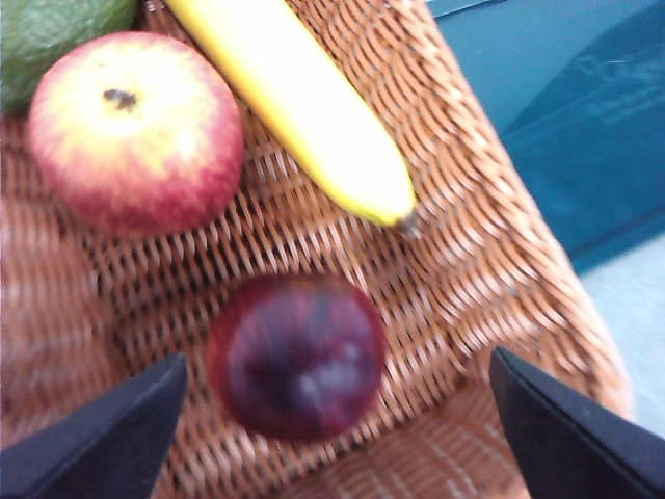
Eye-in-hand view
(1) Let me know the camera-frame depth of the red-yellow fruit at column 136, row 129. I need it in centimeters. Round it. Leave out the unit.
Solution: 15
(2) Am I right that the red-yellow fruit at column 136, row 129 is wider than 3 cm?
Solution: yep
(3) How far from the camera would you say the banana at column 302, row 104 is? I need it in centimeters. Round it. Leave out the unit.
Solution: 19
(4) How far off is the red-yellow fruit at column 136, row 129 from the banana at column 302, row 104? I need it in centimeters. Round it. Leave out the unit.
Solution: 7
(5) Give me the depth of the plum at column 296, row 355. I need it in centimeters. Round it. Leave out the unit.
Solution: 14
